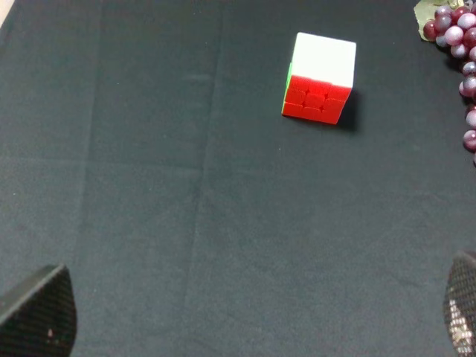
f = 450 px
Looking at the picture, what's the actual width of the cube? (Unit: meters) Answer in JSON.
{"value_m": 0.058}

